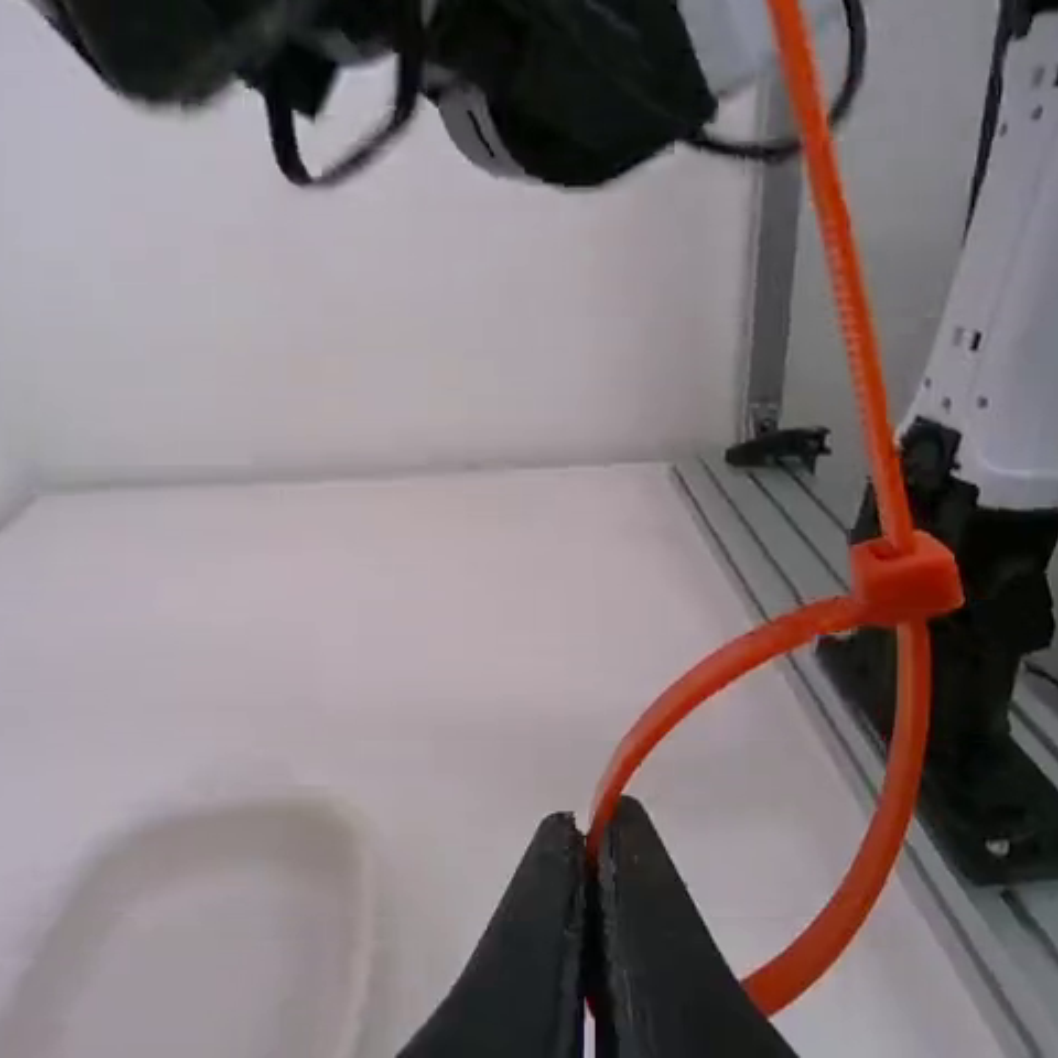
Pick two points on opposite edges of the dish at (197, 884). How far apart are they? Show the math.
True span: about 14.4 cm
Edge pixels: (51, 929), (371, 929)
Span in pixels = 371 - 51 = 320 px
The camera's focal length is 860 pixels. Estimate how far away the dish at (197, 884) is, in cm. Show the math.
Depth = focal length * true span / span in pixels = 860 * 14.4 / 320 = 38.7 cm
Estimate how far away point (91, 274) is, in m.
0.837
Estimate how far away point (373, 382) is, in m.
0.919
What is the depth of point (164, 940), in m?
0.395
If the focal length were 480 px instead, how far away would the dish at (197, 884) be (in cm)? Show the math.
Depth = focal length * true span / span in pixels = 480 * 14.4 / 320 = 21.6 cm
